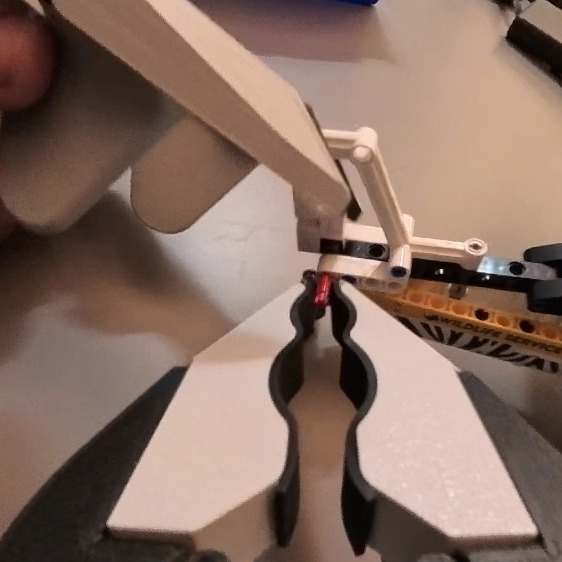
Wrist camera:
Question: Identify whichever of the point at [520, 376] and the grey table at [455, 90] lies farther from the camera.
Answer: grey table at [455, 90]

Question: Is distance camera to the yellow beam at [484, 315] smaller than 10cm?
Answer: no

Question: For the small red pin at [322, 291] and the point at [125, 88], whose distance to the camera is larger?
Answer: small red pin at [322, 291]

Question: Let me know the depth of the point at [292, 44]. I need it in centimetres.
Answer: 31.9

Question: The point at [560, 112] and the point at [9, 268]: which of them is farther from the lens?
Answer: point at [560, 112]

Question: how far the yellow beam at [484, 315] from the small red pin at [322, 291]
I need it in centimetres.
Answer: 6.3

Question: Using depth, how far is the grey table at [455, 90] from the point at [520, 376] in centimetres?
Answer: 24.4

